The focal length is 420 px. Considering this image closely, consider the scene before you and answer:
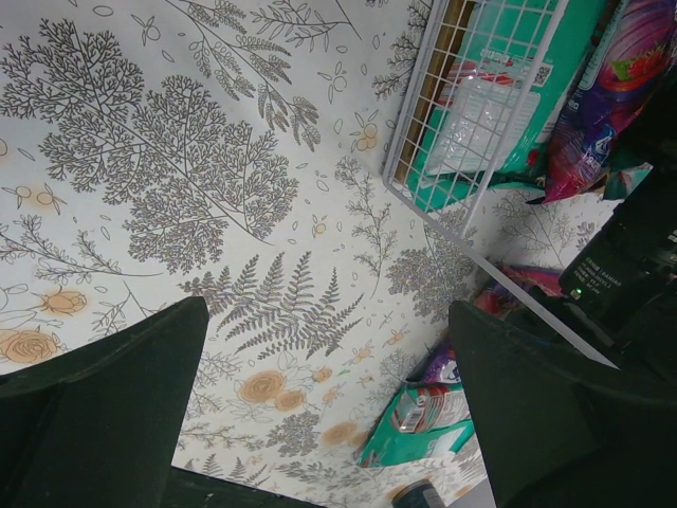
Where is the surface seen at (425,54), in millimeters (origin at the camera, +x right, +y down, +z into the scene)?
(55, -116, 235)

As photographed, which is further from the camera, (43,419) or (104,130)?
(104,130)

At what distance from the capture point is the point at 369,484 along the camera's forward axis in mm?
574

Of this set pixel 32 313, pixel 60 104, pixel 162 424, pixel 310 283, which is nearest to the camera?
pixel 162 424

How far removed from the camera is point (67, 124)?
0.191 metres

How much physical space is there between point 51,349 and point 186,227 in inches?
4.60

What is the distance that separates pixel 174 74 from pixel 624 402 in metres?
0.210

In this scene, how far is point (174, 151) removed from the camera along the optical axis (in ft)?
0.712

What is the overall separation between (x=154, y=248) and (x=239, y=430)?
215mm

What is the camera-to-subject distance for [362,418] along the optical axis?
1.505 feet

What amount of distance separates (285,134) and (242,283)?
10.6cm

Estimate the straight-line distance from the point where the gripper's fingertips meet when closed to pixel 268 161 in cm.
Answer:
12.3

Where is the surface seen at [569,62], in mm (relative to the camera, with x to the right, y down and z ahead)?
(135, -110, 232)

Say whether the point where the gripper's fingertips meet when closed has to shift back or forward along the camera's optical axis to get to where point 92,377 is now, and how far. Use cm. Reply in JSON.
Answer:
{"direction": "back", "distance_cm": 7.0}

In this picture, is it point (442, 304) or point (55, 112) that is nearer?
point (55, 112)

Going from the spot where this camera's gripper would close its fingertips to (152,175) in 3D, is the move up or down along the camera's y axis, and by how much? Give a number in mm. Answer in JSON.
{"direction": "up", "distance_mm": 62}

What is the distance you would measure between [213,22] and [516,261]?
0.337 metres

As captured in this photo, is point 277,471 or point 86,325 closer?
point 86,325

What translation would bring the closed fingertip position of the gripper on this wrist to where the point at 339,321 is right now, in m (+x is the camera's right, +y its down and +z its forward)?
(0.009, 0.035, 0.198)

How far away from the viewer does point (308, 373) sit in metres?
0.372

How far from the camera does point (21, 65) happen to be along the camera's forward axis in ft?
0.564

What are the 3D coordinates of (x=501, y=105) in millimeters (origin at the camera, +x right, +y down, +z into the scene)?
(95, -84, 228)

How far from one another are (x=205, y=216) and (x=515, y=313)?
0.832 feet

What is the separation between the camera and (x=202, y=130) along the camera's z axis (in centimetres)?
21.6

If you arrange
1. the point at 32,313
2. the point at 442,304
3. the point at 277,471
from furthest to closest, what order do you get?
the point at 277,471 → the point at 442,304 → the point at 32,313

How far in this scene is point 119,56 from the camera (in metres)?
0.184

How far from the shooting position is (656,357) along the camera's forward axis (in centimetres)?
26.2
